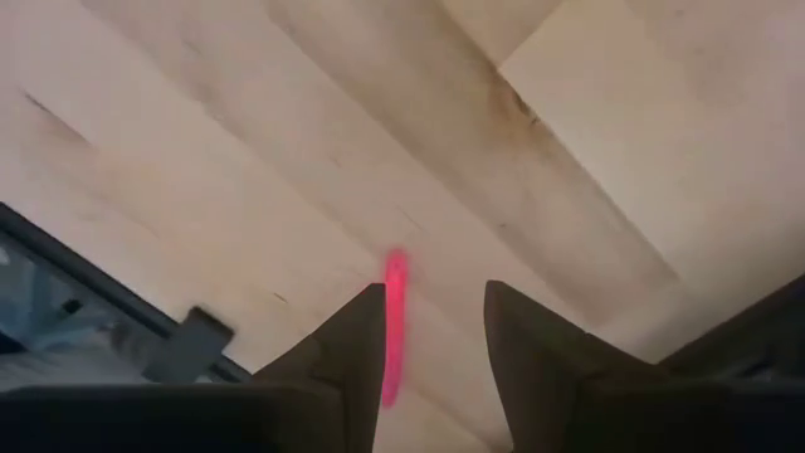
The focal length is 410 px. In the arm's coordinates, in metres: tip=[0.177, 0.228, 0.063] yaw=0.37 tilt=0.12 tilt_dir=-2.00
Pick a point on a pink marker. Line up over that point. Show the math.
Pink marker: at (398, 258)
Going straight down, the gripper lands at: (439, 197)
Error right in the image ≈ -0.017 m
Error up in the image ≈ -0.030 m
Image right, in the arm's axes = (cos(yaw), sin(yaw)) = (cos(0.37), sin(0.37)) = (0.932, 0.362)
Image up, in the arm's axes = (-sin(yaw), cos(yaw)) = (-0.362, 0.932)
Move = error right × image right + error up × image up = -0.017 × (0.932, 0.362) + (-0.030) × (-0.362, 0.932) = (-0.005, -0.034) m
New position = tip + move = (0.177, 0.228) + (-0.005, -0.034) = (0.172, 0.194) m
Length of the move = √((-0.005)² + (-0.034)²) = 0.034 m
Lined up to begin with (within 0.02 m)? 0.034 ≥ 0.02, so no
